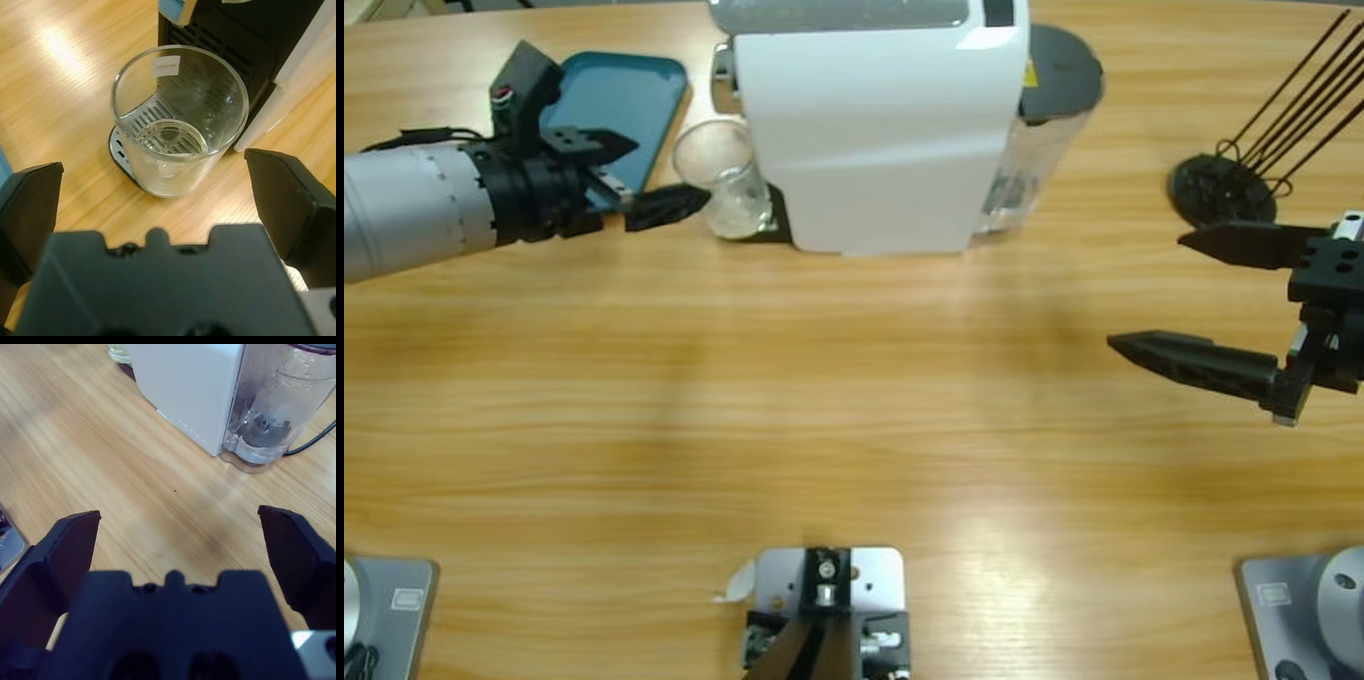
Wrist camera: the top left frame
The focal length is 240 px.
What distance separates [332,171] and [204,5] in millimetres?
211

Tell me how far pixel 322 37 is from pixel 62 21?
296 mm

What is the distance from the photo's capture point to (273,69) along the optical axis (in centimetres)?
12.8

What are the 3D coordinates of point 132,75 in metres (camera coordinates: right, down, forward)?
(-0.020, -0.053, 0.138)

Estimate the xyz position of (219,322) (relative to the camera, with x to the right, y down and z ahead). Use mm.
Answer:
(9, 27, 40)

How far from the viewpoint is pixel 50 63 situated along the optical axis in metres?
0.268

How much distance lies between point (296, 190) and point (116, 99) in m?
0.096

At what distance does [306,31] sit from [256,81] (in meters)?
0.037

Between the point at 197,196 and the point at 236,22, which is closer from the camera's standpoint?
the point at 236,22

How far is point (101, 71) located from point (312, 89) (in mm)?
225

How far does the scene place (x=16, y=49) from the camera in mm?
273

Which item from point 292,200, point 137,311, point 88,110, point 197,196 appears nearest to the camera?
point 137,311

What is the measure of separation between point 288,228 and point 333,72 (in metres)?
0.283

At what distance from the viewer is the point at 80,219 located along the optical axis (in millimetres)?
203

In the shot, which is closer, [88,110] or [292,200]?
[292,200]

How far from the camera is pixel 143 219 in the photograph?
0.681ft

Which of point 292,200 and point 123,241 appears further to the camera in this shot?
point 123,241

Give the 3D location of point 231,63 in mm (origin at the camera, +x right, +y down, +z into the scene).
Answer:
(37, -60, 143)

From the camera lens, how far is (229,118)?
144 millimetres

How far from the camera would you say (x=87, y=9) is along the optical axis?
0.305m

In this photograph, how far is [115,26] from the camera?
0.297 metres

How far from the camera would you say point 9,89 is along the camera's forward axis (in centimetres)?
25.0

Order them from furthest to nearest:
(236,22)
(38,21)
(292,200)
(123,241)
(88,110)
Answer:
(38,21) → (88,110) → (123,241) → (236,22) → (292,200)
